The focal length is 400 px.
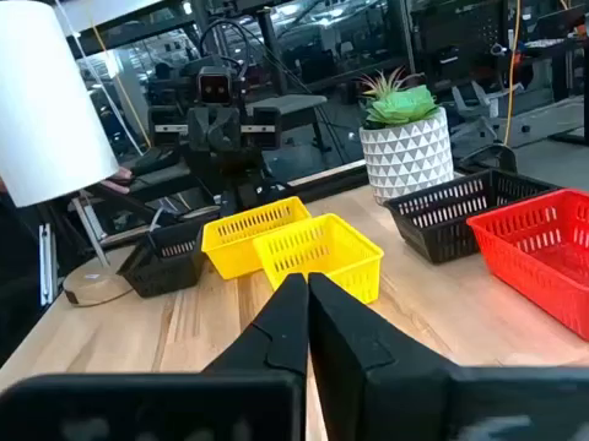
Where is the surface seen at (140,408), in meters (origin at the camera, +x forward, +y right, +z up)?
(0.034, -0.014, -0.017)

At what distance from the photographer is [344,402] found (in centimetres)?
7.1

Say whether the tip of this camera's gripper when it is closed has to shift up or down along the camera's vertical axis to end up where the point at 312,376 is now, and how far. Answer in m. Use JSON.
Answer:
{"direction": "down", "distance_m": 0.106}

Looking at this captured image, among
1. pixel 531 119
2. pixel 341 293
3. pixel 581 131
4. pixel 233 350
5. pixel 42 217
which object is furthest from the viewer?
pixel 531 119

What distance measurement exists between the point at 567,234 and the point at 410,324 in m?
0.20

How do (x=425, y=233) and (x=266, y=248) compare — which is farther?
(x=266, y=248)

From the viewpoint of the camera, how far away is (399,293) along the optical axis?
0.42 metres

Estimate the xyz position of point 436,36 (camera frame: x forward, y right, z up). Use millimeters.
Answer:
(2301, 797, 1046)

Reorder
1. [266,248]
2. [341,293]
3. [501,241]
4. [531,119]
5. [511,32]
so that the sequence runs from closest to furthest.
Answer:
[341,293] < [501,241] < [266,248] < [511,32] < [531,119]

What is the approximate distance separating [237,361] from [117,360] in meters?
0.44

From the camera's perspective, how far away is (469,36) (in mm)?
2327

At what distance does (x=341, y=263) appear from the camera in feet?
1.62

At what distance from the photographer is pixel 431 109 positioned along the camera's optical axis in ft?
1.96

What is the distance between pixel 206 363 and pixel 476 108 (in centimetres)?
391.4

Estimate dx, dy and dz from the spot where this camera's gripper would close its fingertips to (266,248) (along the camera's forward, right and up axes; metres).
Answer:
(0.401, -0.040, -0.016)

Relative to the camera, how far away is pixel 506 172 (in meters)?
0.53

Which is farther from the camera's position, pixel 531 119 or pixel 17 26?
pixel 531 119

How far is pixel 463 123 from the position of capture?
147.64 inches

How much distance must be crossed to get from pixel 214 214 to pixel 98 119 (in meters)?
0.28

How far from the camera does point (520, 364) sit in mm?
304

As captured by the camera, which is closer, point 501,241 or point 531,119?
point 501,241

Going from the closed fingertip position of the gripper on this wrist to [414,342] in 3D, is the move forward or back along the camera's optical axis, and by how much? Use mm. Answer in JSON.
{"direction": "back", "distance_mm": 41}

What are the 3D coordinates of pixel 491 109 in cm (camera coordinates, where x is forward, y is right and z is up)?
(371.4, 177.4, 100.6)

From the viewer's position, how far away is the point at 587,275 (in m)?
0.38

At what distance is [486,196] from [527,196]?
0.07 meters

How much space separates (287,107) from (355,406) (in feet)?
3.90

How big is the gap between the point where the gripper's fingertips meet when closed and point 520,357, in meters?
0.27
